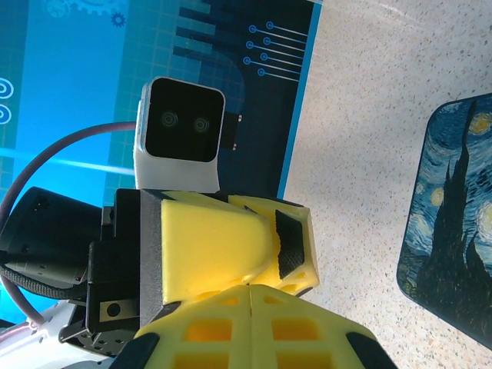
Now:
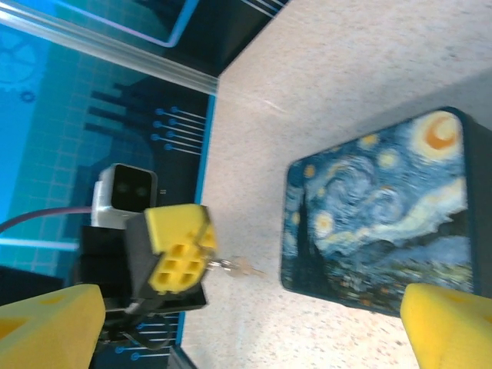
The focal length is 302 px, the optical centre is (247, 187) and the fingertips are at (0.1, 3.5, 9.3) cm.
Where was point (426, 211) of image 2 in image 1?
out of view
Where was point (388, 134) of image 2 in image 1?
out of view
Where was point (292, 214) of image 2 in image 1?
[431, 188]
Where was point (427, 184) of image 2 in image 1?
out of view
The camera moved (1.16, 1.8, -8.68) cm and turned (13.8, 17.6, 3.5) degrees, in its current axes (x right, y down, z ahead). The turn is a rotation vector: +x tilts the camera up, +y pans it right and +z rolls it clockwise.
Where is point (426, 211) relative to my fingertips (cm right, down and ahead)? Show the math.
Same point in image 1: out of view, so can't triangulate
Depth by eye ≈ 18.0 cm
Right of the camera = (x − centre x) × depth ÷ focal length = (426 − 247) × 18.0 ÷ 302 = 10.7 cm
Down from the camera = (y − centre y) × depth ÷ focal length = (211 − 187) × 18.0 ÷ 302 = 1.4 cm
From the fingertips = (right, down, depth) − fingertips = (10.7, 1.4, 18.0) − (0.1, 3.5, 9.3) = (10.6, -2.1, 8.7) cm
Between the fingers? no
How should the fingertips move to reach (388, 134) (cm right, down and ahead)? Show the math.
Same point in image 1: out of view, so can't triangulate
Depth by eye ≈ 21.4 cm
Right of the camera = (x − centre x) × depth ÷ focal length = (388 − 247) × 21.4 ÷ 302 = 10.0 cm
Down from the camera = (y − centre y) × depth ÷ focal length = (134 − 187) × 21.4 ÷ 302 = -3.8 cm
From the fingertips = (right, down, depth) − fingertips = (10.0, -3.8, 21.4) − (0.1, 3.5, 9.3) = (9.9, -7.3, 12.1) cm
Between the fingers? no
